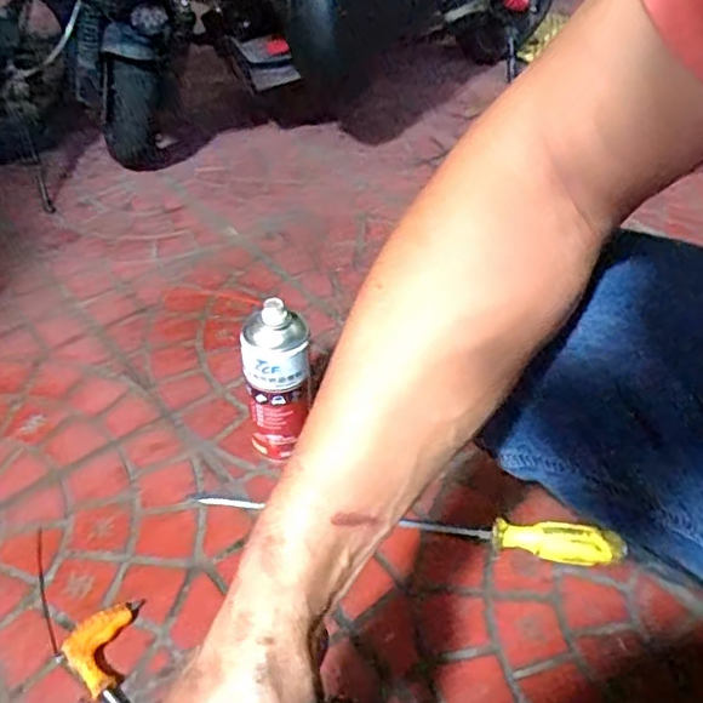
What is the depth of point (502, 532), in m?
0.655
